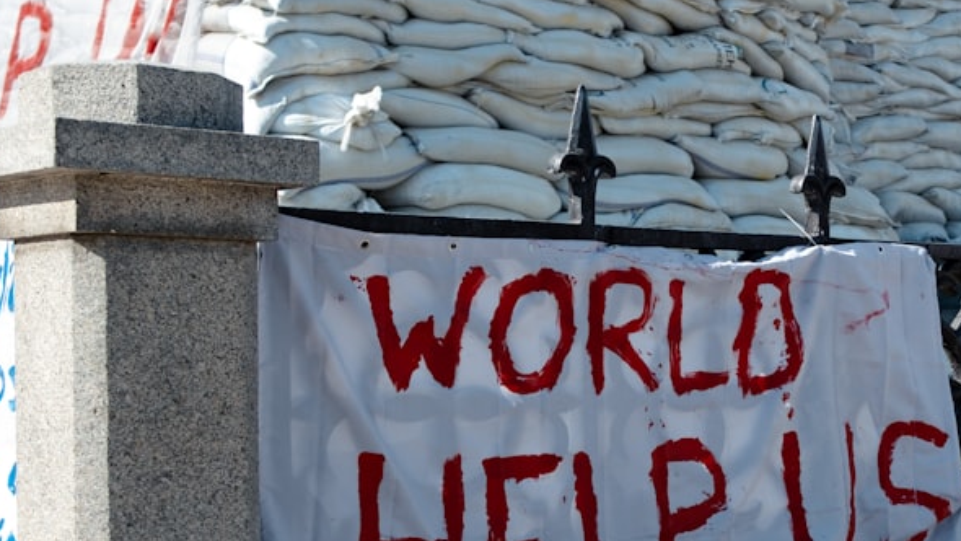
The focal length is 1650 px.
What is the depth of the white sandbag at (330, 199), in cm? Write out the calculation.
Edge pixels: (278, 200), (380, 205)
Physical span ≈ 39.1 cm
Span in pixels = √((380 − 278)² + (205 − 200)²) = 102 px
Depth = focal length × physical span ÷ span in pixels = 1650 × 39.1 ÷ 102 = 632.5 cm
